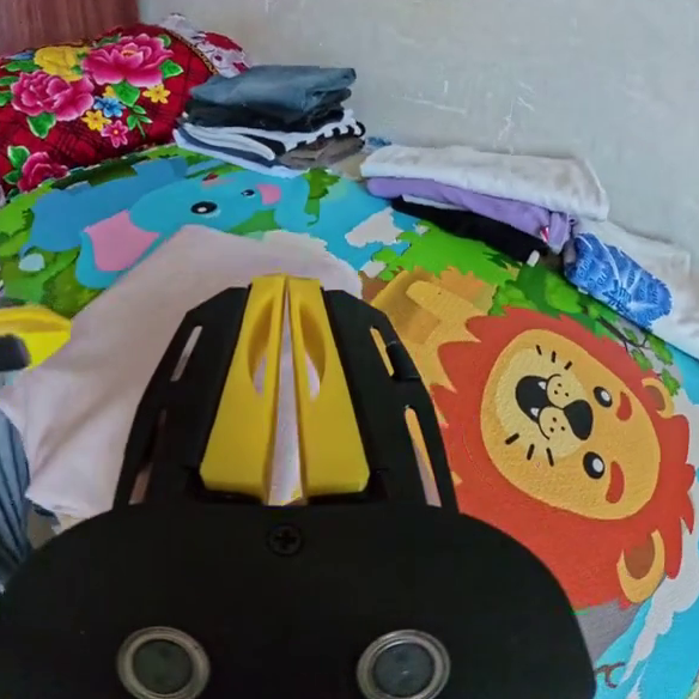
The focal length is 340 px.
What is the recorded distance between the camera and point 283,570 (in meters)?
0.048

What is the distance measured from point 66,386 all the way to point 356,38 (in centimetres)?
108.1

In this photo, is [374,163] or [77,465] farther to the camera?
[374,163]

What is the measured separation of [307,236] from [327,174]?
28.0cm

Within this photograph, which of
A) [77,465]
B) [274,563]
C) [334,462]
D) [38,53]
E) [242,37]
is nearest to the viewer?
[274,563]

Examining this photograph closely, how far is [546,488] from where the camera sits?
0.313m

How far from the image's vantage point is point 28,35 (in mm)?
503

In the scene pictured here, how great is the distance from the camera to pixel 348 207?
0.616 m

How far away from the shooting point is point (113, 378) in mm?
275

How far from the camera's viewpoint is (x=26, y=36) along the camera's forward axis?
503mm

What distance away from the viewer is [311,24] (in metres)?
0.711

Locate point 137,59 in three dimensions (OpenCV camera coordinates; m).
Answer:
(-0.612, -0.849, 0.610)

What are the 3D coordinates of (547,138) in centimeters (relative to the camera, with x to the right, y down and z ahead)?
(53.0, -49.1, 67.0)

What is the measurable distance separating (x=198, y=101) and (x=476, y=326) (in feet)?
2.637

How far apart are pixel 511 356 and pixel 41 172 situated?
39.19 inches

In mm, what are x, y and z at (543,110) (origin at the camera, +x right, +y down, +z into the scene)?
(518, -547, 630)

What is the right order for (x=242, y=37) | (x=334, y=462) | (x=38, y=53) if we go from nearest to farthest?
(x=334, y=462) < (x=38, y=53) < (x=242, y=37)

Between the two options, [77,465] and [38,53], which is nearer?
[77,465]

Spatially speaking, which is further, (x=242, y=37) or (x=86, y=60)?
(x=242, y=37)

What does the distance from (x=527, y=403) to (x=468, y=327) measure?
0.128m

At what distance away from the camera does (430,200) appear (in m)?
0.603

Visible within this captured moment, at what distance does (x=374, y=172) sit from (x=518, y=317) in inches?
15.83

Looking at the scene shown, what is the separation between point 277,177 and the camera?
66.3 centimetres
